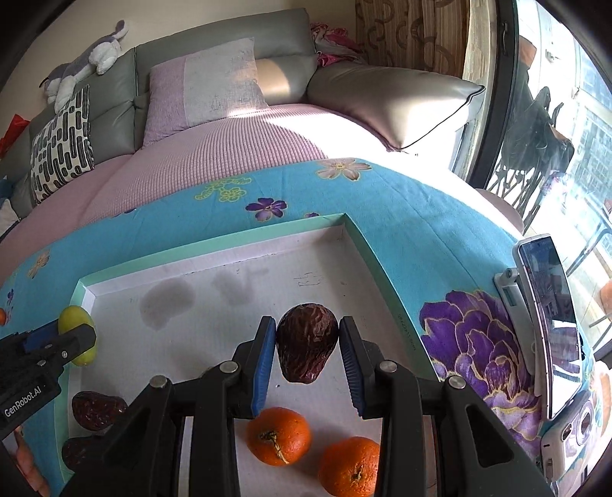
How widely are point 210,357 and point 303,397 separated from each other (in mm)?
73

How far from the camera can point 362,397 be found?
0.223 ft

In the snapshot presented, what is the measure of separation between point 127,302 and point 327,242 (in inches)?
8.18

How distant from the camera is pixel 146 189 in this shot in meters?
0.34

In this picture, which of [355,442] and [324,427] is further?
[324,427]

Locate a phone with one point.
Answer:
(551, 325)

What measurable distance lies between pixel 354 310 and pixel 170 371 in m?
0.15

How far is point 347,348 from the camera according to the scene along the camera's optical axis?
100 mm

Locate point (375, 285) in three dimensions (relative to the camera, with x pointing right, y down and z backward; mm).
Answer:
(54, 17, -172)

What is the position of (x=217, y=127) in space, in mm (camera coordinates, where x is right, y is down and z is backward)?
(-221, -341, -488)

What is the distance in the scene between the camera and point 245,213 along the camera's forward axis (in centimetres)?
26.2

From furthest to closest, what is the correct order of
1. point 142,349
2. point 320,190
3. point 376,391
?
point 320,190
point 142,349
point 376,391

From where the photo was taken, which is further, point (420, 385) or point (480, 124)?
point (480, 124)

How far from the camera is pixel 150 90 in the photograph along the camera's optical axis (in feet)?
1.69

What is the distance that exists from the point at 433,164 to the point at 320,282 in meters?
0.32

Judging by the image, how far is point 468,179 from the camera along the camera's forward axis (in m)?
0.76

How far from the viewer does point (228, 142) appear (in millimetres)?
408

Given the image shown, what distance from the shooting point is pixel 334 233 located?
0.21 meters
